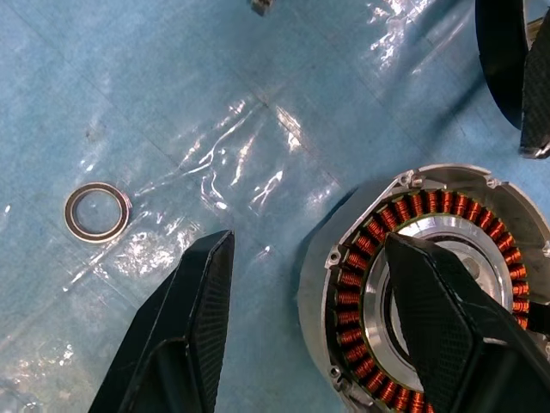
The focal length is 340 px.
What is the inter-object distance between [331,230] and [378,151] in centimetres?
4.8

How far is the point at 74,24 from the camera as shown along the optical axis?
0.119m

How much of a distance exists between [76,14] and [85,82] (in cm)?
2.4

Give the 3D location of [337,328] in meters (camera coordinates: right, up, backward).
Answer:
(0.021, -0.037, -0.108)

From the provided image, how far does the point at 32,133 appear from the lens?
4.56 inches

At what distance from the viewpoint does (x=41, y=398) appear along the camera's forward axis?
0.116 metres

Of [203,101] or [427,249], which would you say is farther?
[203,101]

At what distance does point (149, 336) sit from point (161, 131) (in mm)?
86

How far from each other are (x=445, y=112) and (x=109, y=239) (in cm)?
15.2

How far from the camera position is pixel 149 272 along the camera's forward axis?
0.125 meters

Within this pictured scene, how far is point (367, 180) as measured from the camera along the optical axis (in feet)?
0.477

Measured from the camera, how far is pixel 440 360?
0.071 metres

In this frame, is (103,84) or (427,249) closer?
(427,249)

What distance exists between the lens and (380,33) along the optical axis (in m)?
0.148

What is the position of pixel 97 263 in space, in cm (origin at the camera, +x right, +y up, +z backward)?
(-6.1, -1.9, -12.1)

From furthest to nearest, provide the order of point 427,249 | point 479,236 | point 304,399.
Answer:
point 304,399
point 479,236
point 427,249

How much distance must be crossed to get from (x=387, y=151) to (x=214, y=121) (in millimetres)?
75

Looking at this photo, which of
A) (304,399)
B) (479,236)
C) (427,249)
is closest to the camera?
(427,249)

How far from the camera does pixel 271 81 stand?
0.448 ft

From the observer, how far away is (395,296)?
0.310 ft

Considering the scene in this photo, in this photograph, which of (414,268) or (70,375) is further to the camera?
(70,375)

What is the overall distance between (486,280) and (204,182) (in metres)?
0.104

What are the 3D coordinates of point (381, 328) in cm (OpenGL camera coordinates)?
(3.4, -3.6, -10.5)
